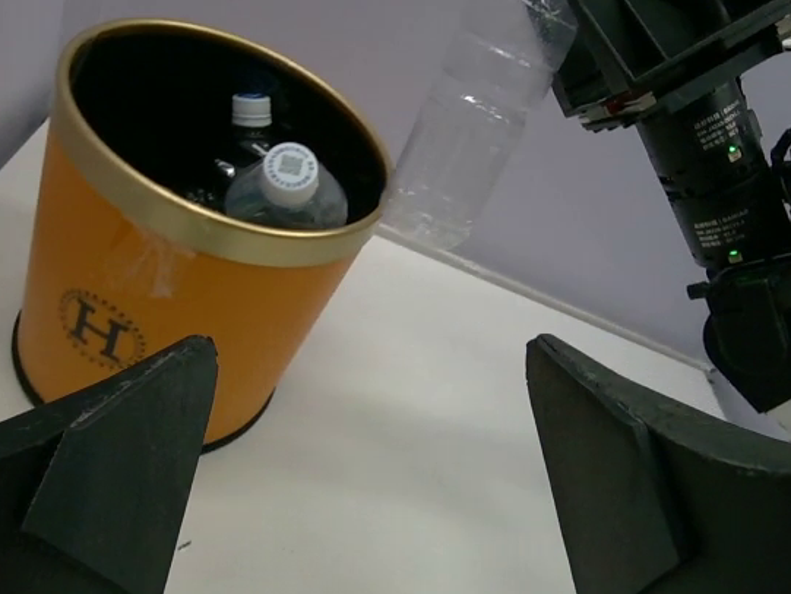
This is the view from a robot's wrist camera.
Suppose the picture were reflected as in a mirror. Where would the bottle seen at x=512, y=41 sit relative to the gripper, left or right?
left
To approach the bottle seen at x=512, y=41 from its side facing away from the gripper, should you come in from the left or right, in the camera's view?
right
